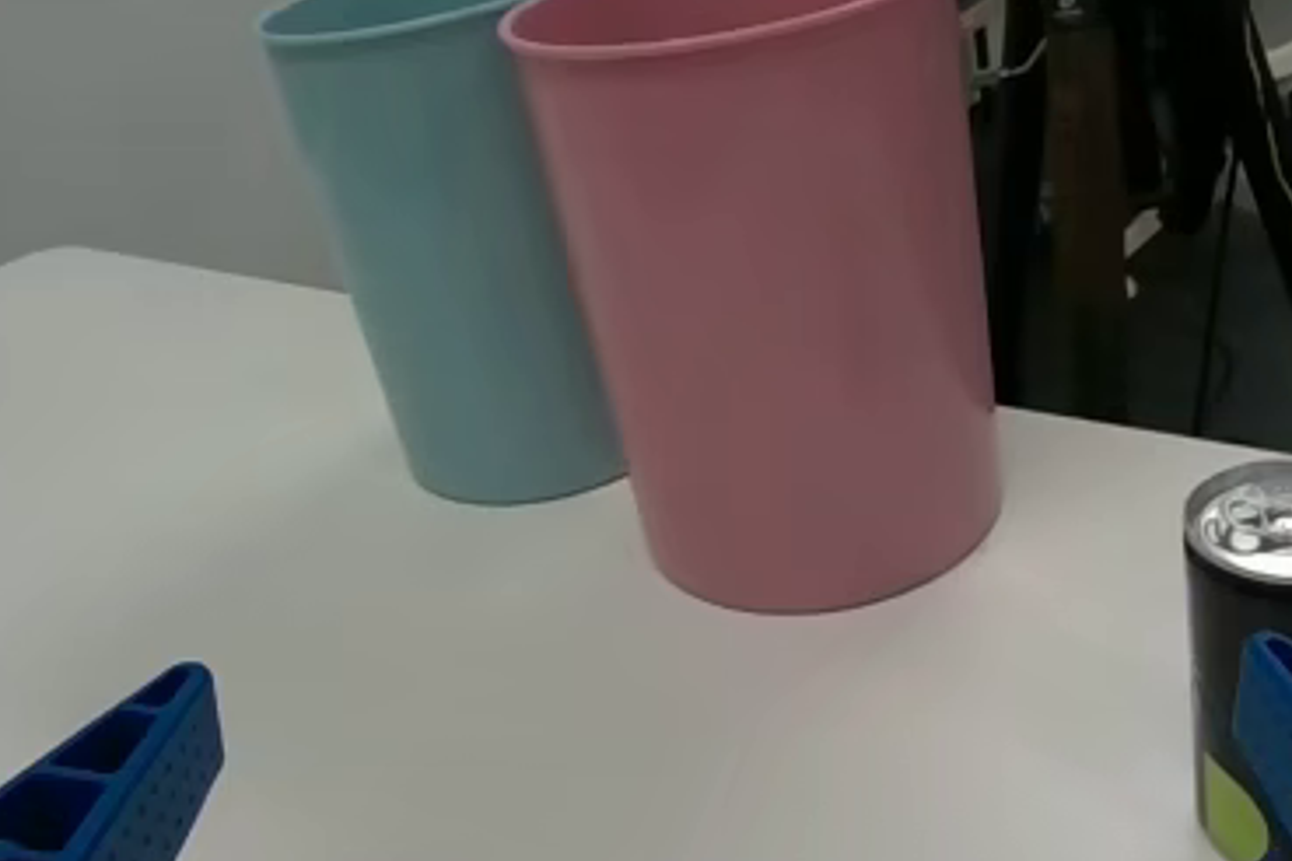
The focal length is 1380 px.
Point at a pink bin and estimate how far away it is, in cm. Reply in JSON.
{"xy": [768, 208], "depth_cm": 43.7}
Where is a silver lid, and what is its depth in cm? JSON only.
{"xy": [1258, 519], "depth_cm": 35.2}
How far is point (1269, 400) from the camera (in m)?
2.168
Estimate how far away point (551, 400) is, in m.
0.601
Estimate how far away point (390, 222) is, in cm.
56.5
